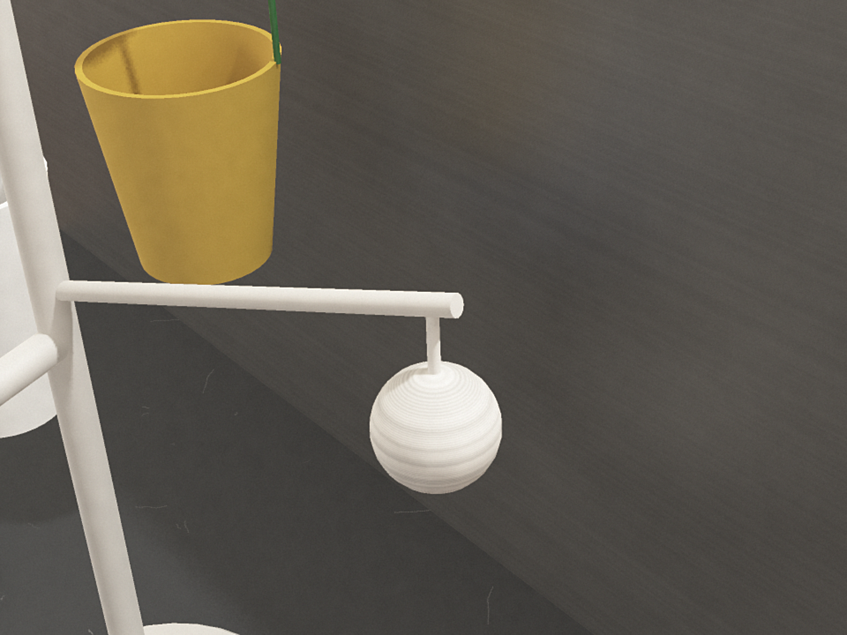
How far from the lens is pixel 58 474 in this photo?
76.2 cm

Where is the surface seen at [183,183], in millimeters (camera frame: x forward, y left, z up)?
(542, 100, 56)

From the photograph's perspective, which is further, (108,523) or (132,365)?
(132,365)

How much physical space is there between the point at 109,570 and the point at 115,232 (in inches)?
17.55

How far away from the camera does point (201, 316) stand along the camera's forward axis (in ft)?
2.84

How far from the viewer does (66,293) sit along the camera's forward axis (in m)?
0.45

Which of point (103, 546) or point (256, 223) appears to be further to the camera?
point (256, 223)

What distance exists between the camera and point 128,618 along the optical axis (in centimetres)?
53.8

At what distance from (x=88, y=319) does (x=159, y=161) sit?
391 mm

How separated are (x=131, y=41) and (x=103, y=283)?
0.587 feet

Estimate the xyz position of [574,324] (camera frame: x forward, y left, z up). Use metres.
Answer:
(0.563, -0.065, -0.003)

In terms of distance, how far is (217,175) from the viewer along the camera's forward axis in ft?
1.78

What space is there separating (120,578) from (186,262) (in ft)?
0.45

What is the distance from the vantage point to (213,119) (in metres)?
0.53

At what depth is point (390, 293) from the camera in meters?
0.38

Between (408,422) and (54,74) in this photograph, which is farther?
(54,74)

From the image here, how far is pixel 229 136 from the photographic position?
0.54 m
